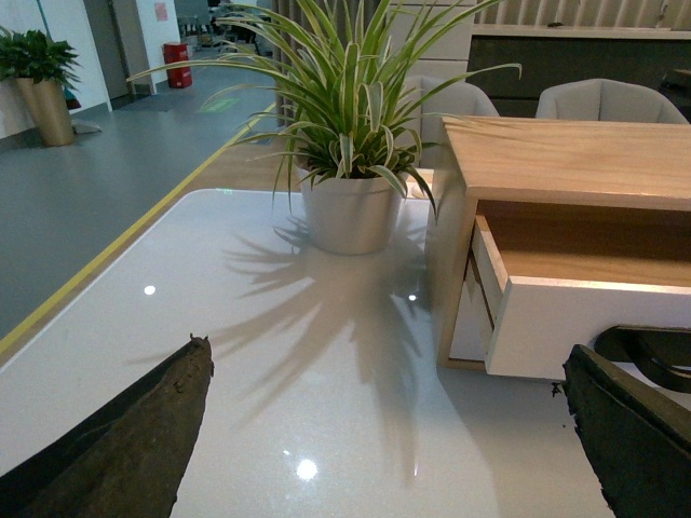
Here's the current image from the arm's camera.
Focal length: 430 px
Query: Is the spot at pixel (131, 341) at a shallower depth than the spot at pixel (633, 308)? Yes or no?
Result: No.
Query: Camera distance of the spot at pixel (512, 138)? Tell me briefly.
Result: It's roughly 467 mm from the lens.
Query: I want to know how far the spot at pixel (271, 426) is from the camera. Tell me briefly.
Result: Approximately 394 mm.
Query: How far back from the lens is the spot at pixel (213, 194)? Tell me briefly.
Result: Roughly 847 mm.
Query: The spot at pixel (550, 359) or the spot at pixel (542, 259): which one is farther away from the camera? Tell me briefly.
Result: The spot at pixel (542, 259) is deeper.
